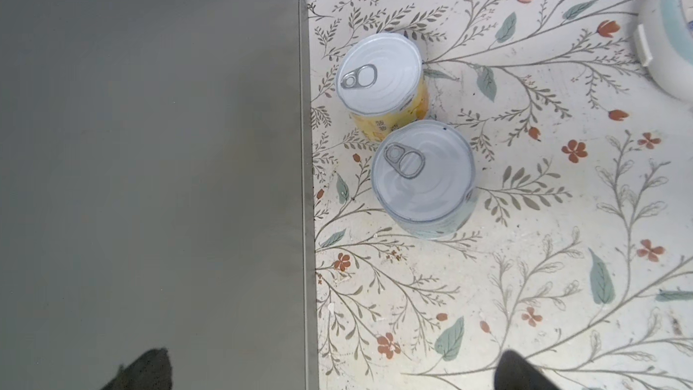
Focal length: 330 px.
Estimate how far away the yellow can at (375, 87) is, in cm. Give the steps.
Physical size ≈ 7.0 cm
Opposite edges: (345, 104), (421, 64)
Size in the image = sqrt((421 - 345)^2 + (104 - 64)^2) = 86 px
Distance = focal length * physical size / size in the image = 330 * 7.0 / 86 = 26.9 cm
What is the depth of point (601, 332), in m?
0.224
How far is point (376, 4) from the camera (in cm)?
38.2
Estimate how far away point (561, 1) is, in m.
0.299
